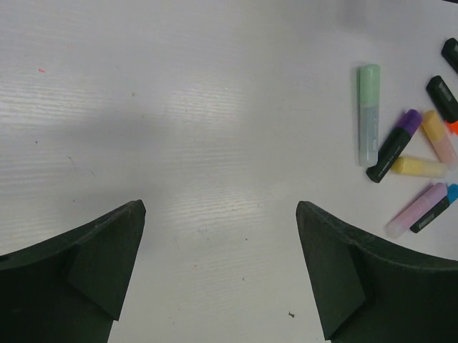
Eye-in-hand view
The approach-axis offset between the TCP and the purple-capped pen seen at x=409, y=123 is nineteen centimetres.
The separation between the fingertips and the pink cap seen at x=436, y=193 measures forty centimetres.
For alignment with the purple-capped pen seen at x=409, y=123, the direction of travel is right.
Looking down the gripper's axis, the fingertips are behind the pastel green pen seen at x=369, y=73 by twenty centimetres.
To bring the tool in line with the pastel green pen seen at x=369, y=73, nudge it right.
